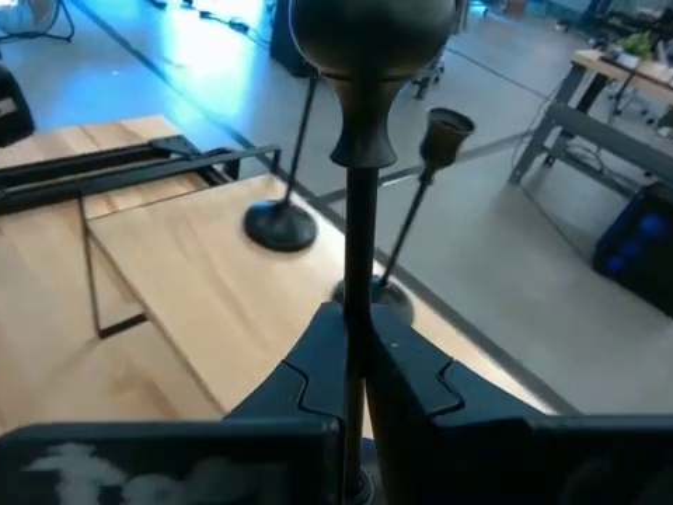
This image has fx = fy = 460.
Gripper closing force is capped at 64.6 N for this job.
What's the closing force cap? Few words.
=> 64.6 N
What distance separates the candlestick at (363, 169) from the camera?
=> roughly 0.09 meters
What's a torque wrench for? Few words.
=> Tightening fasteners to a set torque
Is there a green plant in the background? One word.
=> Yes
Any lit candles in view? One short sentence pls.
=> No, there are no lit candles in view.
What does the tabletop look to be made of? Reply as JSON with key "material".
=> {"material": "wood"}
